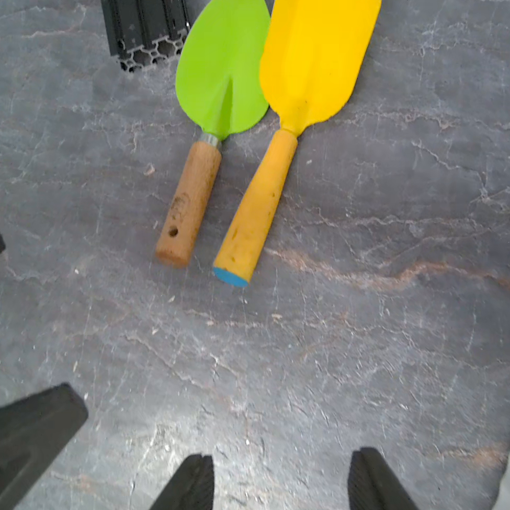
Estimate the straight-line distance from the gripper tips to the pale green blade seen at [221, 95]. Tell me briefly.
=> 247 millimetres, roughly.
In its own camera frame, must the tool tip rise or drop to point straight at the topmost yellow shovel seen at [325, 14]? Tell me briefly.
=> Direction: up.
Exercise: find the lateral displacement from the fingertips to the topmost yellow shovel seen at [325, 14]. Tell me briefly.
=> For the topmost yellow shovel seen at [325, 14]: 29 millimetres right.
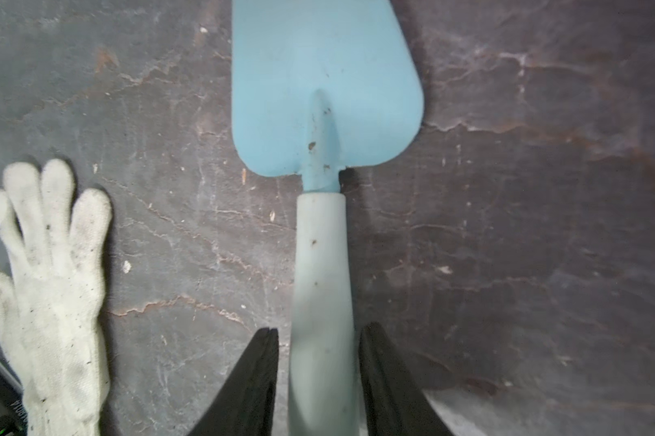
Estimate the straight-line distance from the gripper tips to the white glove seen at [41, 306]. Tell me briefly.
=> 215 millimetres, roughly.
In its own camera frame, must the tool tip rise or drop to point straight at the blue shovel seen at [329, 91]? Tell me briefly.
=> Direction: up.
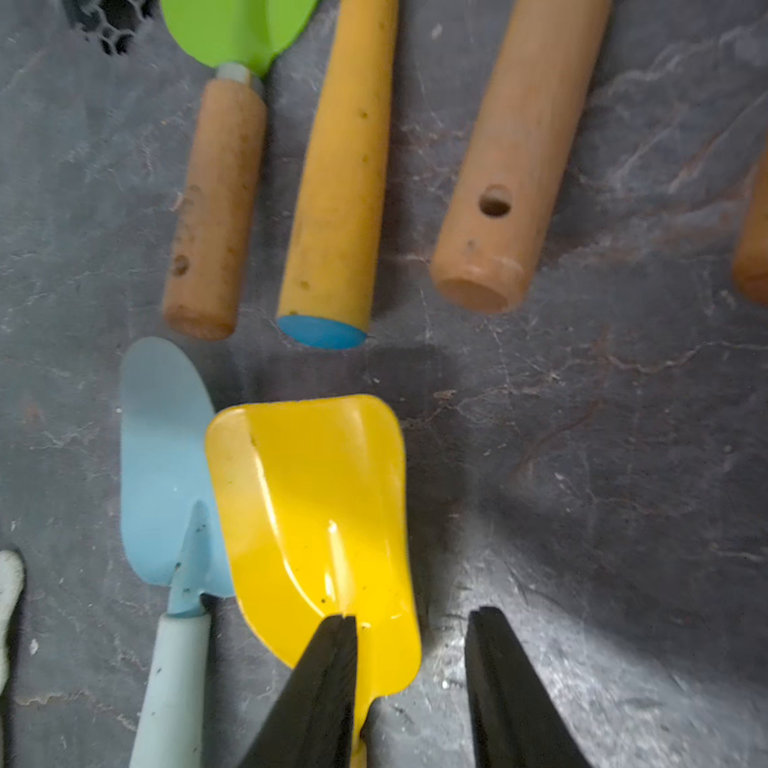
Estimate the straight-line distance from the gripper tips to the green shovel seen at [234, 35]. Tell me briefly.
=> 199 millimetres, roughly.
